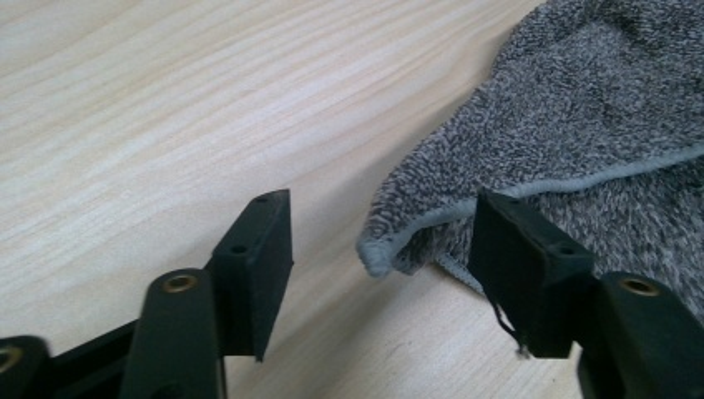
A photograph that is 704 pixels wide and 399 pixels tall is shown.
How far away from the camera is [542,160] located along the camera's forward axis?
5.26 inches

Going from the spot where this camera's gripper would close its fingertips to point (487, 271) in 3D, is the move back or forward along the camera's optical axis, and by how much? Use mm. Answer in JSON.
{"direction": "back", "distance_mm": 27}

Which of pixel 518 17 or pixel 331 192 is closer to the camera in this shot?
pixel 331 192

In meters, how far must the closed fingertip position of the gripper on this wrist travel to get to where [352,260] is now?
0.027

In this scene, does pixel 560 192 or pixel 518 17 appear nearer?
pixel 560 192

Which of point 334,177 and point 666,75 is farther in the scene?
point 666,75

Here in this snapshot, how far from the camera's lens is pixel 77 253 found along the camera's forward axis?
11.7cm

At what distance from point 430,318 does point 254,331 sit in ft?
0.255

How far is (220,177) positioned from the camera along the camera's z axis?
0.136 m

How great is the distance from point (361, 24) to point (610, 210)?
142 mm

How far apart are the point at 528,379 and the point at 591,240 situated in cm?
5.9

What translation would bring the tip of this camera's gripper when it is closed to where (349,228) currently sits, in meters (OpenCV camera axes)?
(-0.011, 0.004, 0.025)

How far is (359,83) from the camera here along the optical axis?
165 millimetres

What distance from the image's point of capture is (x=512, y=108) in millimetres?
148

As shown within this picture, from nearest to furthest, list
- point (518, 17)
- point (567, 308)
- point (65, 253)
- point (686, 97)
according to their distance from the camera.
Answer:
1. point (567, 308)
2. point (65, 253)
3. point (686, 97)
4. point (518, 17)

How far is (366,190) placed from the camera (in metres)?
0.145

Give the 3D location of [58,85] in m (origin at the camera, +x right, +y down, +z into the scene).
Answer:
(-0.112, -0.044, 0.137)

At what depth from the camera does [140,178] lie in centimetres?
13.0

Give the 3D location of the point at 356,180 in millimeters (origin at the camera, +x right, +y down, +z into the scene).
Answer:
(2, -8, 146)

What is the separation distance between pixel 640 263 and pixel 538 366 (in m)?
0.062

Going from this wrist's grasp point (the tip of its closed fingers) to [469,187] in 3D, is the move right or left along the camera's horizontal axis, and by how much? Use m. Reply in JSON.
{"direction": "right", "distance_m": 0.027}

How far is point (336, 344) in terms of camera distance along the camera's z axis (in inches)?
4.79

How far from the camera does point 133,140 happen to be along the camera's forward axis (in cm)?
13.4

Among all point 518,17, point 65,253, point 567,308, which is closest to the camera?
point 567,308

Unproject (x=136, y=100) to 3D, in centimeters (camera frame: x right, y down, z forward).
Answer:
(-8.5, -3.9, 14.1)

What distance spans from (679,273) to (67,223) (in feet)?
0.770
